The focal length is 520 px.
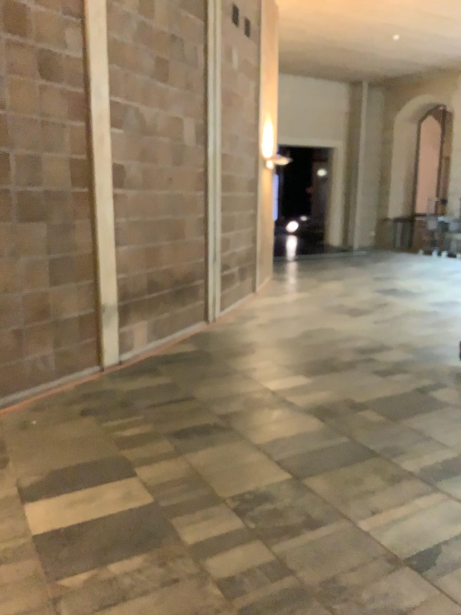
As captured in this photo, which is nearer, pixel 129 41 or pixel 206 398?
pixel 206 398

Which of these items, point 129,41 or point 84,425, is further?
point 129,41

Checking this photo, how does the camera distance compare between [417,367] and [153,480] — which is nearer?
[153,480]

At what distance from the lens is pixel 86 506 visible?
8.46 ft

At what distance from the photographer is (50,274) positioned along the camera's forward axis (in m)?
4.01

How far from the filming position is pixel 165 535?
7.77 feet

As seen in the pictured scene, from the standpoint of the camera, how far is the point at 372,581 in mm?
2098

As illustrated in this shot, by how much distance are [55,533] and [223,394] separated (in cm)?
190

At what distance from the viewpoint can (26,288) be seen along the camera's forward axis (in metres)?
3.84

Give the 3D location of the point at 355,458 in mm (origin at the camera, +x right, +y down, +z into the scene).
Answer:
(734, 907, 3074)

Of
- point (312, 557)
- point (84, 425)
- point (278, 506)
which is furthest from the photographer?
point (84, 425)

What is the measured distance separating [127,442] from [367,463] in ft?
4.82

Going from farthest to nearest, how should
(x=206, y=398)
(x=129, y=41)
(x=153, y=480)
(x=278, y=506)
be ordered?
1. (x=129, y=41)
2. (x=206, y=398)
3. (x=153, y=480)
4. (x=278, y=506)

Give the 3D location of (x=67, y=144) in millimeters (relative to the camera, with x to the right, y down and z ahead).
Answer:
(-1268, -1247, 4008)

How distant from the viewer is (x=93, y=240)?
4359mm

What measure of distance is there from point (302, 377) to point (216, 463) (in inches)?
64.6

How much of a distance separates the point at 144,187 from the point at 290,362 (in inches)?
83.7

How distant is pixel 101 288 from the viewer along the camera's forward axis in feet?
14.7

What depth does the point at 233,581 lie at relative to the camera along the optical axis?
2082 millimetres

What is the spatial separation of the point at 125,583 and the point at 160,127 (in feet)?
13.1

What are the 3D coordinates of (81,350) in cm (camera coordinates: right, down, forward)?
(-126, 38, 437)

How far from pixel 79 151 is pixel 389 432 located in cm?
313

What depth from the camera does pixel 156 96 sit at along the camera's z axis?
4.82m
